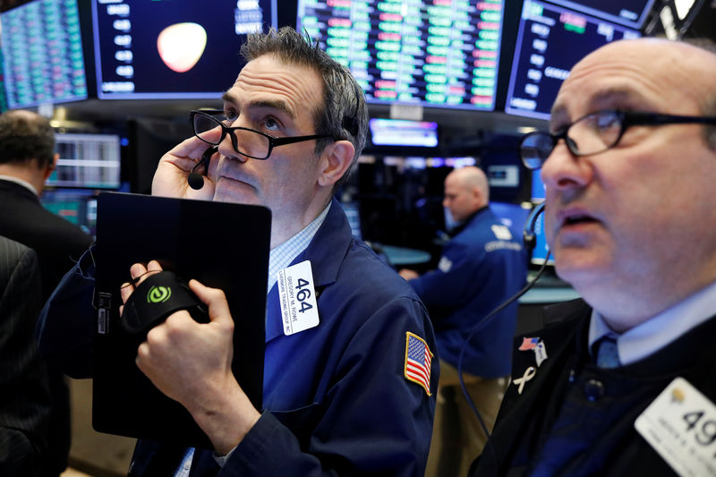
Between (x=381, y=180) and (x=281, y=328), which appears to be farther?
(x=381, y=180)

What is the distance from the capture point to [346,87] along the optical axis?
131 cm

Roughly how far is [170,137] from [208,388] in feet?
5.16

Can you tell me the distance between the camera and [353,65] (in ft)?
8.12

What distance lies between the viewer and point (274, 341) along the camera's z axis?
1103 millimetres

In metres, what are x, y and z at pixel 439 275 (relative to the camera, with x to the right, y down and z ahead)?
(0.46, 0.21, 3.02)

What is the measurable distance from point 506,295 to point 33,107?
2822 mm

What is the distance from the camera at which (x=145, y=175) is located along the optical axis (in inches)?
83.9

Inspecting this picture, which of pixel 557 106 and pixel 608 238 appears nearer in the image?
pixel 608 238

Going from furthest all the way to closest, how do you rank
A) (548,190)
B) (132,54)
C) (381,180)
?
(381,180) > (132,54) > (548,190)

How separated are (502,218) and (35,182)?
9.30 feet

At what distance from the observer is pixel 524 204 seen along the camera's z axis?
3.83 m

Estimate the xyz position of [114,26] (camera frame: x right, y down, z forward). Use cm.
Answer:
(-106, -93, 234)

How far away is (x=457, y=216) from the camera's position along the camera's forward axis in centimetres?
336

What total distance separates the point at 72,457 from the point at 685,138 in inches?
129

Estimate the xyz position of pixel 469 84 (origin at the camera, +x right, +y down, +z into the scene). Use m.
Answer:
(0.54, -0.74, 2.60)

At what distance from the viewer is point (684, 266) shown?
64 cm

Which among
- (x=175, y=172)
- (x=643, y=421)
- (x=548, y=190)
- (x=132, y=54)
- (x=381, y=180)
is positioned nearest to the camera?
(x=643, y=421)

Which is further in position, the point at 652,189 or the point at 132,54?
the point at 132,54

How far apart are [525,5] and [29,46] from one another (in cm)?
250

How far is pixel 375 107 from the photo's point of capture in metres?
2.61

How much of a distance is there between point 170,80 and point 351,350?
181 centimetres

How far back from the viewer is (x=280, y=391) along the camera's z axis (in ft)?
3.36
